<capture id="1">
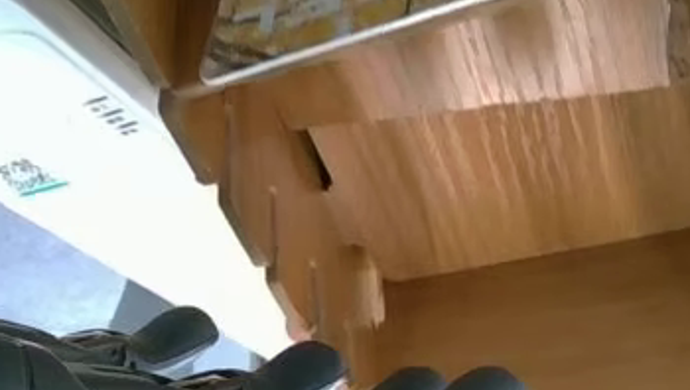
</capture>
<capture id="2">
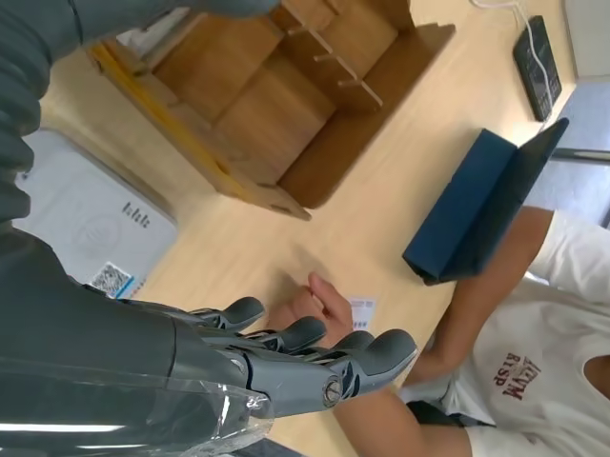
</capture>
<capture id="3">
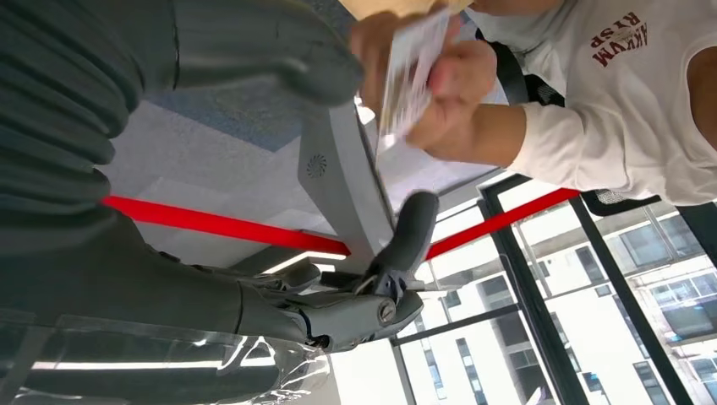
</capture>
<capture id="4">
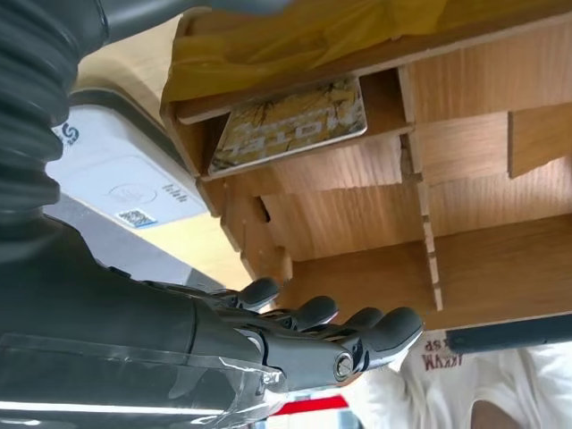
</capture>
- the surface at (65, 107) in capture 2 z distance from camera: 29.9 cm
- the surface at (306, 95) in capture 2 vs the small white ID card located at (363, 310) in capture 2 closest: the surface at (306, 95) in capture 2
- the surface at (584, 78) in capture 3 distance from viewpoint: 59.5 cm
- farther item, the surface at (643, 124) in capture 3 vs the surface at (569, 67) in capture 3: the surface at (569, 67) in capture 3
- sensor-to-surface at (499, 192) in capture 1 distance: 23.3 cm
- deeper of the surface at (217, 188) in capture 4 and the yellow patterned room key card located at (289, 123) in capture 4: the surface at (217, 188) in capture 4
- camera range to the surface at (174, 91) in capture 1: 15.7 cm
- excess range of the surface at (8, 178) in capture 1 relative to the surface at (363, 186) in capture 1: 6.1 cm
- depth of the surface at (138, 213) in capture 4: 31.6 cm
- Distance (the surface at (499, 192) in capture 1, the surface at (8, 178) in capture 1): 17.3 cm
